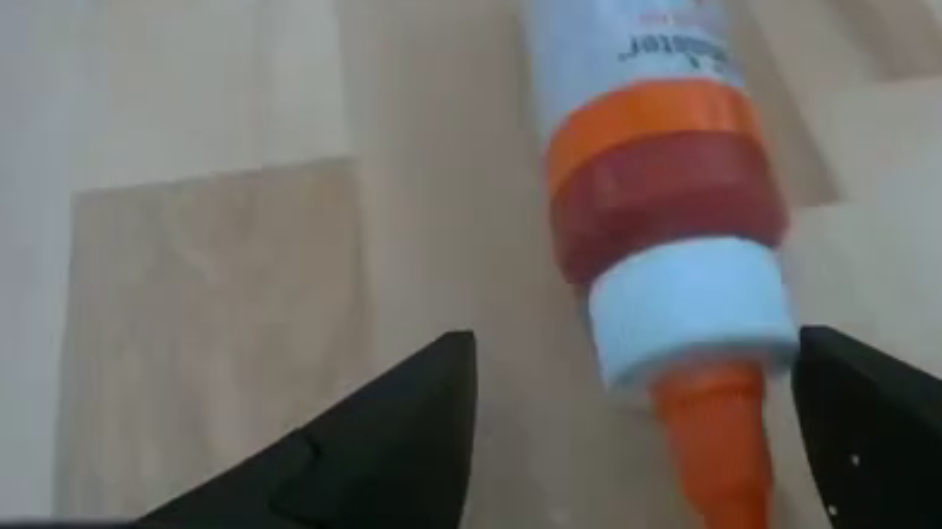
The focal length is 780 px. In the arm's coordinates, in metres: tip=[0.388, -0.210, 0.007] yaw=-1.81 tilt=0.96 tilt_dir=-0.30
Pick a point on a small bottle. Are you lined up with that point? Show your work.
Small bottle: at (669, 215)
Spot straight below the gripper: (646, 360)
Offset right in the image ≈ 0.000 m
Offset up in the image ≈ 0.010 m
Image right, in the arm's axes = (cos(yaw), sin(yaw)) = (cos(-1.81), sin(-1.81)) = (-0.237, -0.972)
Image up, in the arm's axes = (-sin(yaw), cos(yaw)) = (0.972, -0.237)
Move = offset right * image right + offset up * image up = 0.000 * (-0.237, -0.972) + 0.010 * (0.972, -0.237) = (0.010, -0.002) m
Goal = tip + move = (0.388, -0.210) + (0.010, -0.002) = (0.398, -0.212) m
Distance to move = sqrt(0.010^2 + (-0.002)^2) = 0.010 m
Lined up (within 0.02 m)? 0.010 < 0.02, so yes
